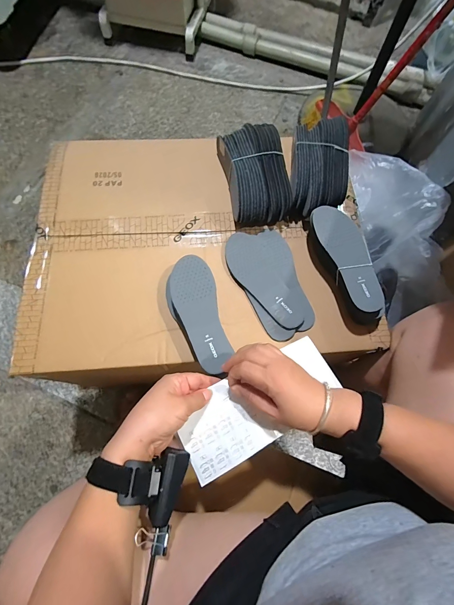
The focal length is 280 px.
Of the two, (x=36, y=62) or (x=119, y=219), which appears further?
(x=36, y=62)

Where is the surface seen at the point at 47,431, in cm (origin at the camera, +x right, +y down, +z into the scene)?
(-44.4, 32.0, 70.4)

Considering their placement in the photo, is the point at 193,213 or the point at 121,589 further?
the point at 193,213

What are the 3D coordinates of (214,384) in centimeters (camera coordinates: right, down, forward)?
(-1.7, 10.6, 36.4)

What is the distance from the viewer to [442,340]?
1.218ft

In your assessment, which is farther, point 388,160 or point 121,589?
point 388,160

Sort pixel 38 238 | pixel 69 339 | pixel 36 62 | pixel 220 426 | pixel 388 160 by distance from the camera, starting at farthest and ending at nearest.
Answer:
pixel 36 62, pixel 388 160, pixel 38 238, pixel 69 339, pixel 220 426

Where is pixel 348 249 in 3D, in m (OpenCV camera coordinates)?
(0.201, -0.088, 0.470)

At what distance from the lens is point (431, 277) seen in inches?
23.88

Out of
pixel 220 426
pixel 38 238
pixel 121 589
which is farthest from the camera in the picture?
pixel 38 238

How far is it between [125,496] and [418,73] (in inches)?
68.06

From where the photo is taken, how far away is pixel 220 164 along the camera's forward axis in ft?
1.92

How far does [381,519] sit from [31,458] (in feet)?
2.47

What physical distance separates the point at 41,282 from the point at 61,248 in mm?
70

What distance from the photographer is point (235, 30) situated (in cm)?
129.6

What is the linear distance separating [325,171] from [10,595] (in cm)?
66.6

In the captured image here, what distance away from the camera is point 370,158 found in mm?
766

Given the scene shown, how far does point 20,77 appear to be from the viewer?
1.15 meters

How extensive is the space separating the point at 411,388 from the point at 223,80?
139.2 cm

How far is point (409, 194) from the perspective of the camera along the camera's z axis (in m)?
0.67

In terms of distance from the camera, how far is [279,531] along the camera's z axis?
0.37 meters

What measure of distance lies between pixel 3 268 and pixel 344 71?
153.5 cm

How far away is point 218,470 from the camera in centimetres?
32.8
